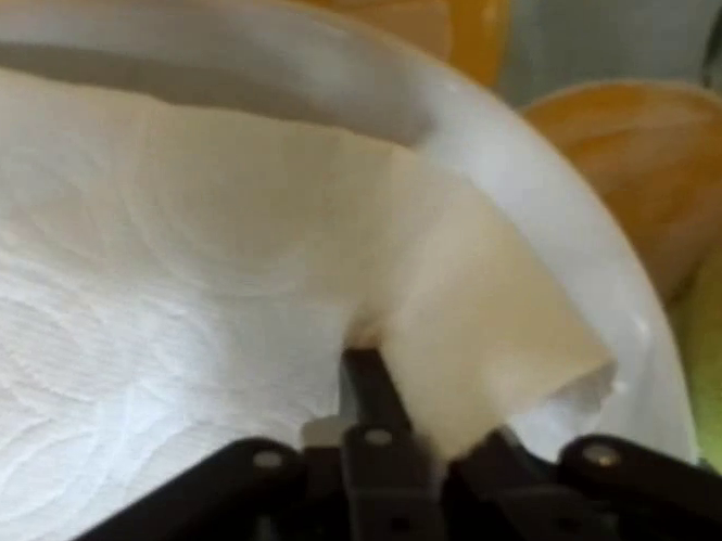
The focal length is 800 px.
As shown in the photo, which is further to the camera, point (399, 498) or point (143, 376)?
point (143, 376)

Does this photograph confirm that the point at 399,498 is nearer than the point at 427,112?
Yes

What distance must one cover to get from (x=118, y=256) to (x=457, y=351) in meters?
0.066

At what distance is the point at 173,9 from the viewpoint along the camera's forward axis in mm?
145

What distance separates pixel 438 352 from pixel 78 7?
0.091 metres

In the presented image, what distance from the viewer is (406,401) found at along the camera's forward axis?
14.6 centimetres

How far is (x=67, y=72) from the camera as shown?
0.473 feet

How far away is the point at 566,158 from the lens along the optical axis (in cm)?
18.4

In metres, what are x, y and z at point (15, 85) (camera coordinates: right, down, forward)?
(-0.062, -0.034, 0.137)

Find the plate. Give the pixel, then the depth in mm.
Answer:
[540, 203], 175 mm

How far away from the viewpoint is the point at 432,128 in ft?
0.549

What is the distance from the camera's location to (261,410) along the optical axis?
160 mm

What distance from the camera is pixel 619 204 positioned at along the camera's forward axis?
189 mm

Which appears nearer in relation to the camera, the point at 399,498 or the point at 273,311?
the point at 399,498

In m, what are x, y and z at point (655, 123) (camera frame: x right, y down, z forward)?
(0.063, -0.032, 0.187)

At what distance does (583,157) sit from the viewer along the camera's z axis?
0.606 ft

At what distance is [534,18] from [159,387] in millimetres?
109

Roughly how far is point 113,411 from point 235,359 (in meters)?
0.027
